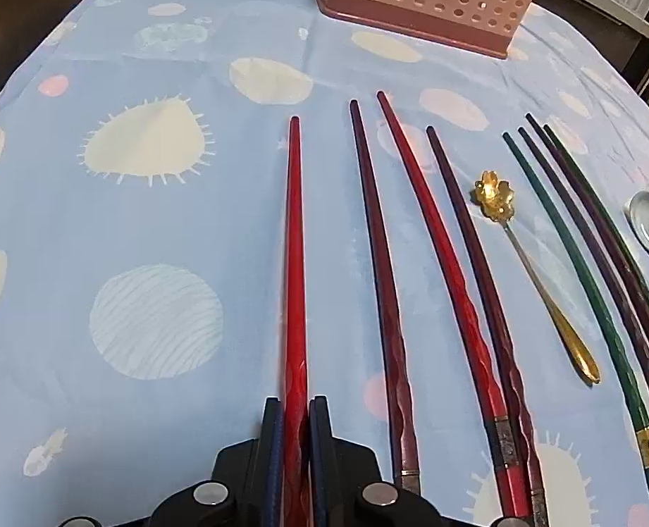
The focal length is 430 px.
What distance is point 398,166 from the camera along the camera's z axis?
0.221 m

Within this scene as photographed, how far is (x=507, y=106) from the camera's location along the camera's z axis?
298 mm

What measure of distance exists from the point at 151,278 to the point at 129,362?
3.4cm

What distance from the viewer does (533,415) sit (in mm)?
153

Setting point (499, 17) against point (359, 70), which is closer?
point (359, 70)

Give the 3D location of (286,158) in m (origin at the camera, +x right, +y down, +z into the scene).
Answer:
(-0.018, -0.051, 0.205)

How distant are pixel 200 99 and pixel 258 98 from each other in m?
0.032

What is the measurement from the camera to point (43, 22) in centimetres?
46.7

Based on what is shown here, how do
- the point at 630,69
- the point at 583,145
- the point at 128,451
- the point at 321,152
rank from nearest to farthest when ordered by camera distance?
the point at 128,451, the point at 321,152, the point at 583,145, the point at 630,69

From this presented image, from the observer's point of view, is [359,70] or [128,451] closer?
[128,451]

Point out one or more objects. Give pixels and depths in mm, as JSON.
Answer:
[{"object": "tablecloth", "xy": [70, 234], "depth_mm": 156}, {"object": "bright red chopstick", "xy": [293, 263], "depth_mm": 170}, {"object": "gold spoon", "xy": [528, 270], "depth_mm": 199}]

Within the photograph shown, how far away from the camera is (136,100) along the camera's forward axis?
21.1 cm

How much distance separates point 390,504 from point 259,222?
13.3 cm

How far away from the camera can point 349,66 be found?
10.75 inches

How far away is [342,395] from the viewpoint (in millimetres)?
144

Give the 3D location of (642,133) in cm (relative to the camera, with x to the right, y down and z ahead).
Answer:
(35.8, -15.2, 37.5)

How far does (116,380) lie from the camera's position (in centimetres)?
12.8

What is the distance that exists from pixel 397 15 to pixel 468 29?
68mm
